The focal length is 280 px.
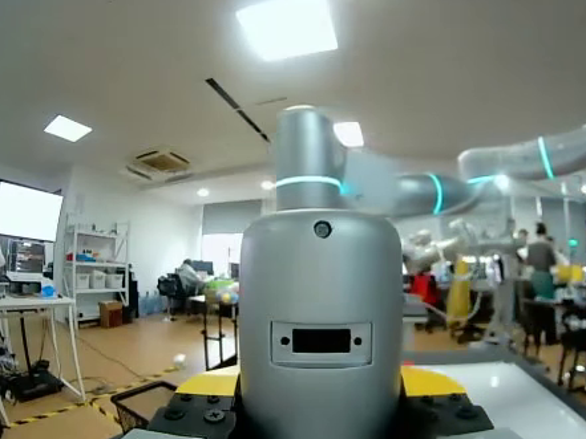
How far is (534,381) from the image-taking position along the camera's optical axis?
32.1cm

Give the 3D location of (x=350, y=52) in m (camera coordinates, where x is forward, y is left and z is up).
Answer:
(1.928, -0.408, 1.348)

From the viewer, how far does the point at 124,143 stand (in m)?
3.29

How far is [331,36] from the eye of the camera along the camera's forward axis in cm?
168.1

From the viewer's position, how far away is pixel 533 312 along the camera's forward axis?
5.547 feet

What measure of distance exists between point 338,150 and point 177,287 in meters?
5.00

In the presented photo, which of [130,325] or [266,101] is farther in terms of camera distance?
[130,325]

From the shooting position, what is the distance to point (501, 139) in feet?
9.08

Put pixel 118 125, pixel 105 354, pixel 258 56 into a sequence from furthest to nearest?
pixel 118 125
pixel 105 354
pixel 258 56

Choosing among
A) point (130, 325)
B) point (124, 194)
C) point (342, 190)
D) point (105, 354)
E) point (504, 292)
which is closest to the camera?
point (342, 190)

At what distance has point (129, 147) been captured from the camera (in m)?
3.42

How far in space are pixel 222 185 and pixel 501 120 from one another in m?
4.40

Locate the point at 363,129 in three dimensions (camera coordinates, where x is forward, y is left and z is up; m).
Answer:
(3.154, -0.807, 1.088)

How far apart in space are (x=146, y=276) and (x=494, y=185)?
544.3 centimetres

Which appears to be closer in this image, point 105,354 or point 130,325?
point 105,354

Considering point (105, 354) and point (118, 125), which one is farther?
point (118, 125)

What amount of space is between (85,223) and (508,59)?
18.920 feet

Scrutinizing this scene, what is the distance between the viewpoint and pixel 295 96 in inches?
101.82

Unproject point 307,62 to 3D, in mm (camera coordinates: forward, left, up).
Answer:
(2089, -86, 1313)

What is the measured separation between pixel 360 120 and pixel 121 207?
421.0cm

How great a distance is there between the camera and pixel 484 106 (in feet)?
7.40

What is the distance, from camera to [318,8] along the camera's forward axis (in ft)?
4.67

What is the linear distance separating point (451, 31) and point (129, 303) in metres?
5.61
